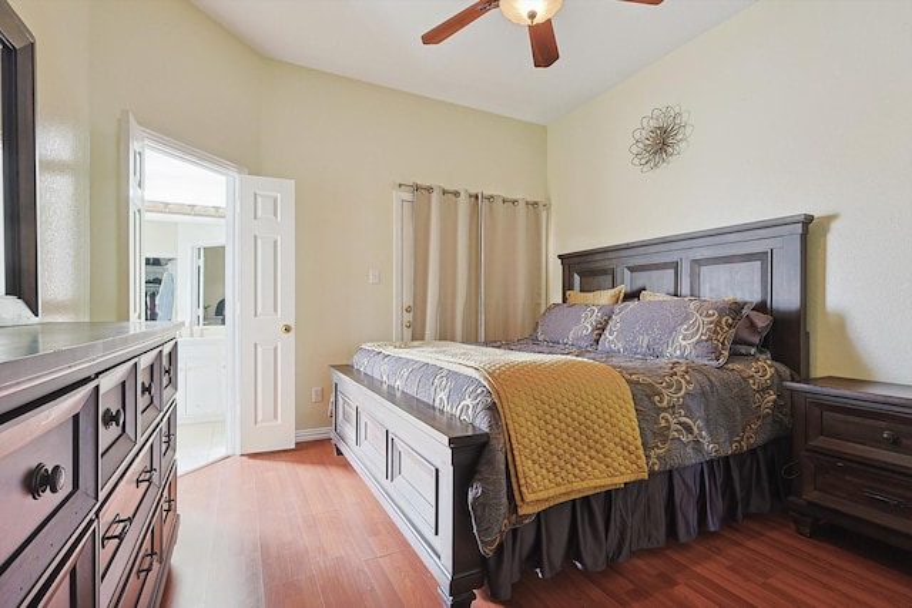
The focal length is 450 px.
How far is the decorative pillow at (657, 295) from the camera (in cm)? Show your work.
Opposite edges: (639, 297), (677, 297)
Actual span: about 25.9 cm
Span in the image = 677 - 639 = 38 px
Distance = focal length * actual span / span in the image = 450 * 25.9 / 38 = 306.7 cm
